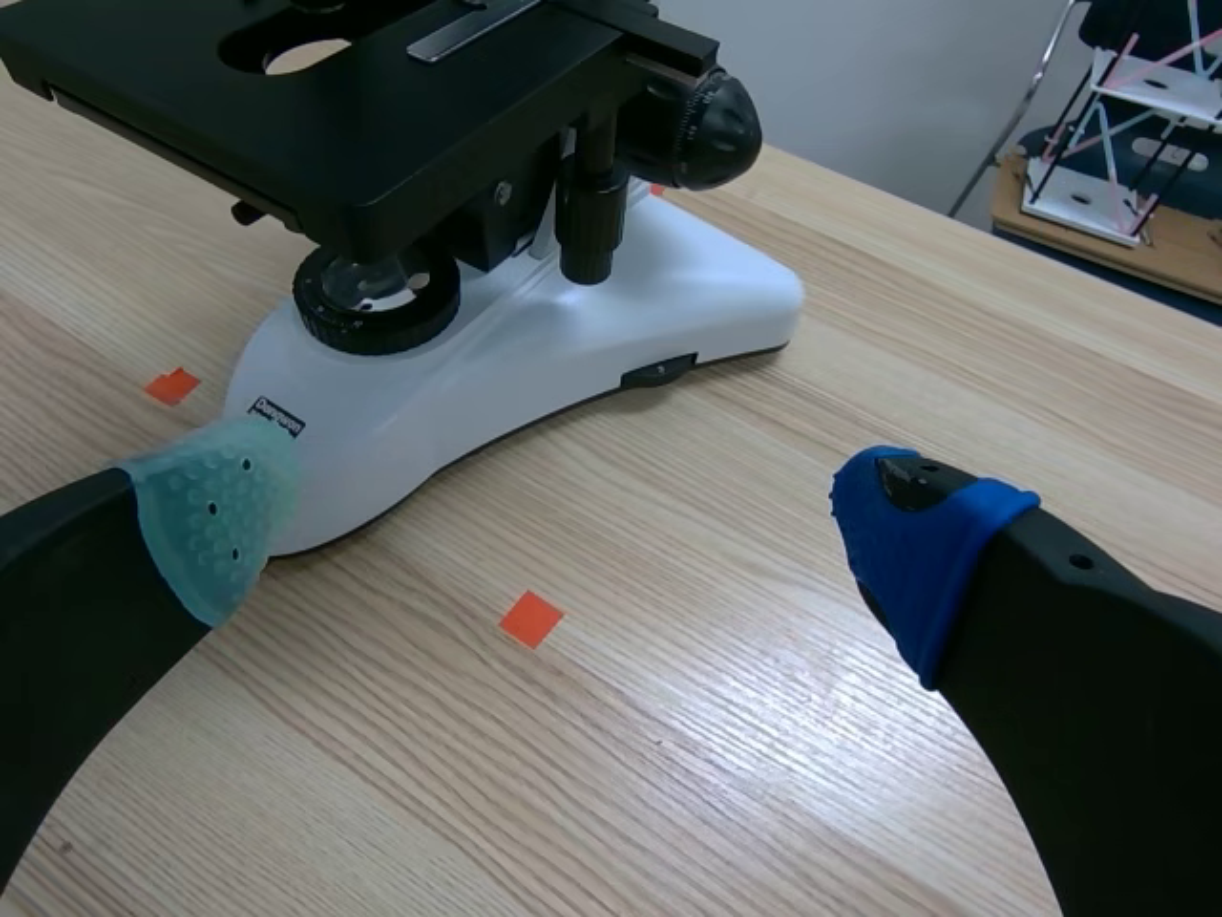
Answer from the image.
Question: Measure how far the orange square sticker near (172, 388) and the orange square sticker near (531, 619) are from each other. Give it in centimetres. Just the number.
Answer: 21.4

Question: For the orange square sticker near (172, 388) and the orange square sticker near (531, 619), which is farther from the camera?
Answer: orange square sticker near (172, 388)

